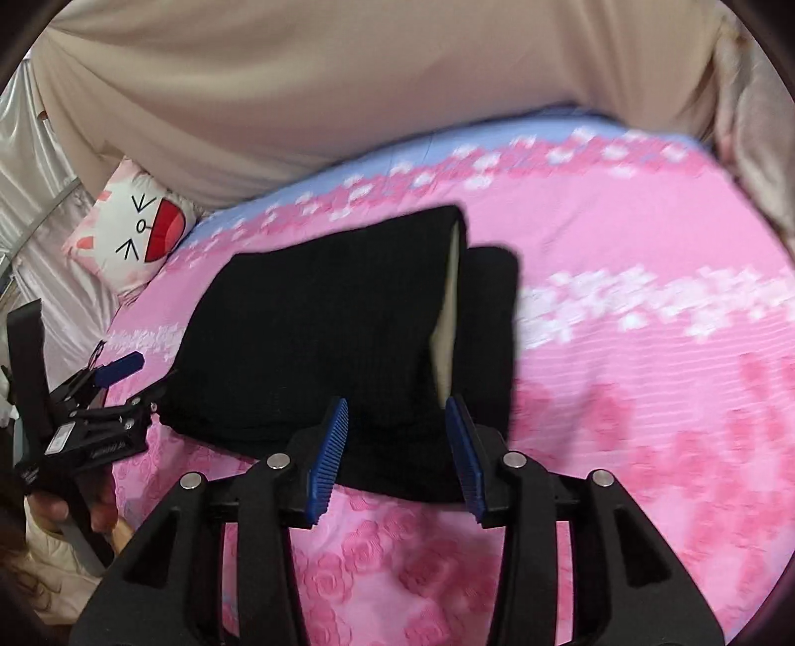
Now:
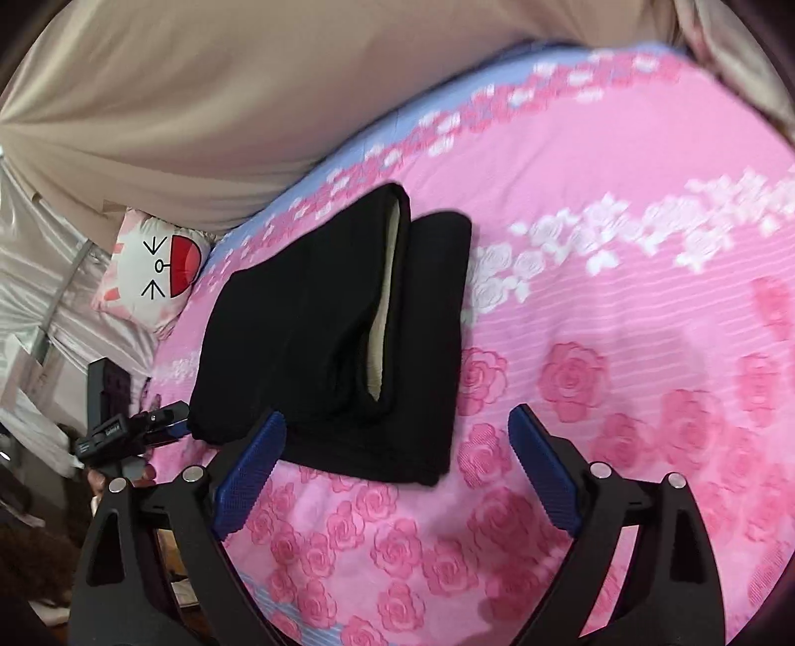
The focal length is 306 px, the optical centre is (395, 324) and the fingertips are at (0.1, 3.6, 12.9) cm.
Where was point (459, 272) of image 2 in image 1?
[512, 306]
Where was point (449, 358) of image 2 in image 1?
[504, 384]
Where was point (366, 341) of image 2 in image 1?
[430, 355]
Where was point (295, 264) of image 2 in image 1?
[322, 260]
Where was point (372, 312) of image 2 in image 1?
[434, 327]
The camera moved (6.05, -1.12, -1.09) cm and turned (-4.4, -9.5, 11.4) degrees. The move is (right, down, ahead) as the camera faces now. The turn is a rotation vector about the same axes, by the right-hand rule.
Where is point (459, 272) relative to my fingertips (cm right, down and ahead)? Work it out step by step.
Match in image 1: (512, 306)
Lens distortion: small
Corrected for the turn = (512, 306) rotated by (4.4, 9.5, -11.4) degrees = (567, 250)
Parallax in x = 567 - 459 = 108 px
Pixels from centre = 567 - 395 = 172 px
Depth = (focal length * move right - pixels from centre * move ahead) / parallax = (306 * 6.05 - 172 * (-1.09)) / 108 = (1851.3 - (-187.48)) / 108 = 2038.78 / 108 = 18.9 cm
Right of the camera ~ 4.1 cm
Down from the camera ~ -3.3 cm
From the fingertips = (right, down, depth) - fingertips = (4.1, -3.3, 18.9) - (0.1, 3.6, 12.9) = (4.0, -6.9, 6.0) cm
Between the fingers? no
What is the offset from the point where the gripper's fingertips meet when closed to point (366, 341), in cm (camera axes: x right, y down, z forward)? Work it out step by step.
Match in image 1: (430, 355)
Lens distortion: small
Corrected for the turn = (430, 355) rotated by (4.4, 9.5, -11.4) degrees = (486, 319)
Parallax in x = 486 - 366 = 120 px
Pixels from centre = 486 - 395 = 91 px
Depth = (focal length * move right - pixels from centre * move ahead) / parallax = (306 * 6.05 - 91 * (-1.09)) / 120 = (1851.3 - (-99.19)) / 120 = 1950.49 / 120 = 16.3 cm
Right of the camera = (x - centre x) * depth / focal length = (366 - 395) * 16.3 / 306 = -1.5 cm
Down from the camera = (y - centre y) * depth / focal length = (341 - 324) * 16.3 / 306 = 0.9 cm
From the fingertips = (right, down, depth) - fingertips = (-1.5, 0.9, 16.3) - (0.1, 3.6, 12.9) = (-1.6, -2.7, 3.4) cm
Between the fingers? no
